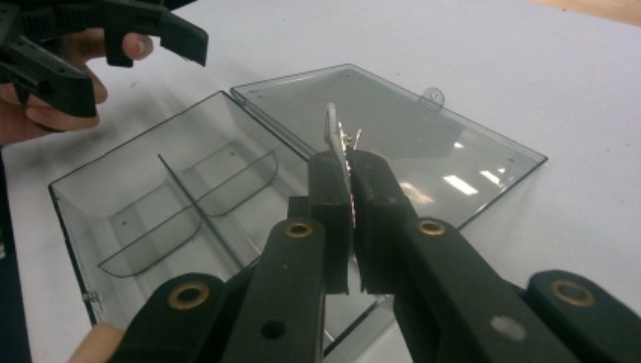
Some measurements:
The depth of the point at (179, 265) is 19.5 cm.
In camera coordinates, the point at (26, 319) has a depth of 18.8 cm.
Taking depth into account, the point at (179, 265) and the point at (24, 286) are 10.1 cm apart.
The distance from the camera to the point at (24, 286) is 20.3 cm.
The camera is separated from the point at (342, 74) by 30.3 cm.
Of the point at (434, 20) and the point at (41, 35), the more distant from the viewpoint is the point at (434, 20).
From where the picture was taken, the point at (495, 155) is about 21.9 cm away.
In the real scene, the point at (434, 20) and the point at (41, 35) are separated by 33.5 cm, point to point.
